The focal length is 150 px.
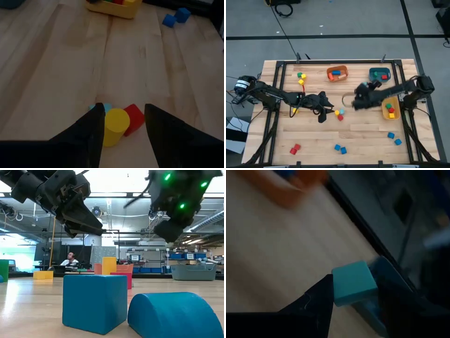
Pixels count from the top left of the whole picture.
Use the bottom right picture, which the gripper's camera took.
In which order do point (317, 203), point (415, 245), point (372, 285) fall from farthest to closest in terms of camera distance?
point (415, 245), point (317, 203), point (372, 285)

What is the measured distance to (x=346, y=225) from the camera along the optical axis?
13.90 inches

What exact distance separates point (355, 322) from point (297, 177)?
289 millimetres

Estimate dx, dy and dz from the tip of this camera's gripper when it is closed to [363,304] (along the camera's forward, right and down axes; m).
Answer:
(0.147, 0.029, 0.066)

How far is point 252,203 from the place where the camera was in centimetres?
23.2

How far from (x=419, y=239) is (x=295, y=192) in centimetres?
294.1

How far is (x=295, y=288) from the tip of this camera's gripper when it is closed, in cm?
14.2

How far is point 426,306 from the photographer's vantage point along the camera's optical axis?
6.1 centimetres

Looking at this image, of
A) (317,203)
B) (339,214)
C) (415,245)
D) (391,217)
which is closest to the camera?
(317,203)

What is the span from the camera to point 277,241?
0.23 metres

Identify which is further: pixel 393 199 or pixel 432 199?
pixel 432 199

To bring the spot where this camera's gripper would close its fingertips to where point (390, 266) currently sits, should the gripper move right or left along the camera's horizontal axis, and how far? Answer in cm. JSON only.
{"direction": "right", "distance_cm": 8.8}

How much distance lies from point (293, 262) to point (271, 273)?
38mm

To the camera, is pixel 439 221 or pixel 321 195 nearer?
pixel 321 195

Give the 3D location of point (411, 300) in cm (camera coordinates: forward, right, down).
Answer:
(6.7, 3.3, 2.1)

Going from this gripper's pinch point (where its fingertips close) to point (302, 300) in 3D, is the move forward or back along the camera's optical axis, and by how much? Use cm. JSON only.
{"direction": "back", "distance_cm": 4.0}

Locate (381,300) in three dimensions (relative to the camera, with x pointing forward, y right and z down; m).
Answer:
(0.092, 0.027, 0.028)

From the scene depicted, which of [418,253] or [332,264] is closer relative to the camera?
[332,264]

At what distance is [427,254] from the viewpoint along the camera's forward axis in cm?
273.1

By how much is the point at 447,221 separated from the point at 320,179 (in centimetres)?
338.4

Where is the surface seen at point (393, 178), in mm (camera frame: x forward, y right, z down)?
(2967, 1104, -1491)

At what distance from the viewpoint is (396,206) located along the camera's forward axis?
2.62 m

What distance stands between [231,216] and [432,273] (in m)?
2.69

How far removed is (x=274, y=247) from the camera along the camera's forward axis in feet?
0.75

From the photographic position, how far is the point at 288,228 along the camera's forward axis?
0.25 meters

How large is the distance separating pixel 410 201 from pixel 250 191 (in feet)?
11.27

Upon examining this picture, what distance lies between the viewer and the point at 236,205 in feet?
0.71
